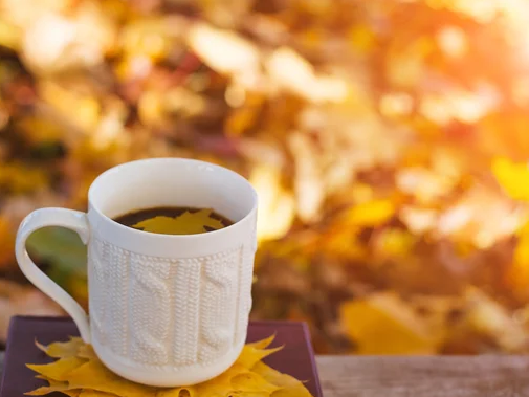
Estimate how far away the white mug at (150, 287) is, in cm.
60.6
